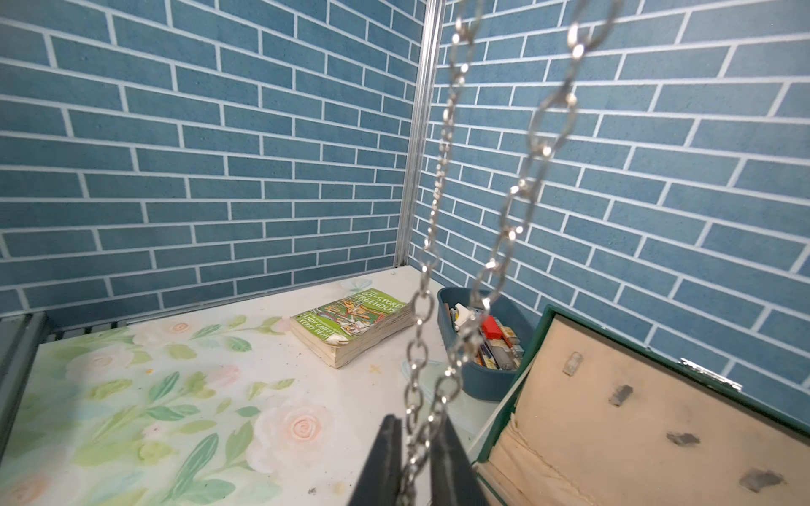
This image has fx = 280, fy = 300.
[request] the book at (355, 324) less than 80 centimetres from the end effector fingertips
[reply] Yep.
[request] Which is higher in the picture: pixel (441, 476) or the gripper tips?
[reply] The gripper tips.
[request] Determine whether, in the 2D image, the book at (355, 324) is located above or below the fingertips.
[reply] Above.
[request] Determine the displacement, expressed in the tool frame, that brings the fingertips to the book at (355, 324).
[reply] 9.8 centimetres to the left, 22.8 centimetres down, 34.0 centimetres forward.
